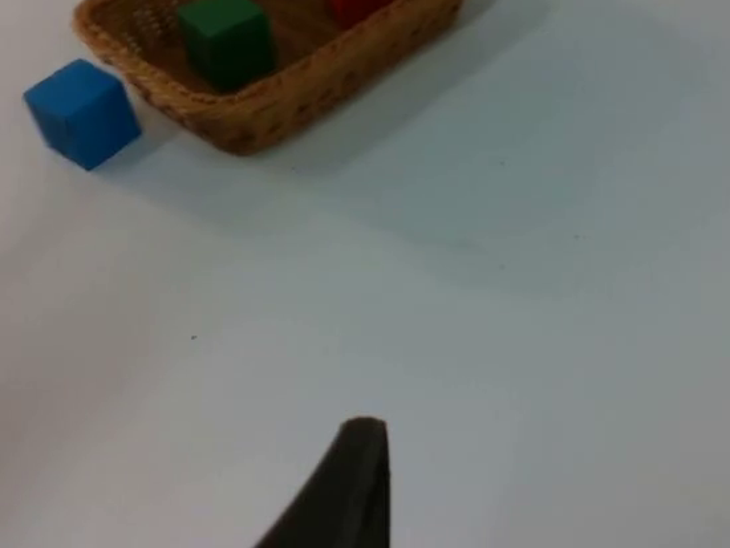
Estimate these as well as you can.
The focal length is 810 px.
I'd like to know the width of the blue cube at (81, 109).
Options: 16 mm | 144 mm | 68 mm | 33 mm
68 mm
Estimate the camera's range to the blue cube at (81, 109).
Options: 193 mm | 325 mm | 547 mm | 114 mm
547 mm
What's the depth of the green cube at (226, 29) in this frame?
Options: 574 mm | 203 mm | 341 mm | 967 mm
574 mm
The blue cube at (81, 109) is how far from the green cube at (226, 29)?
Options: 191 mm | 112 mm | 66 mm
112 mm
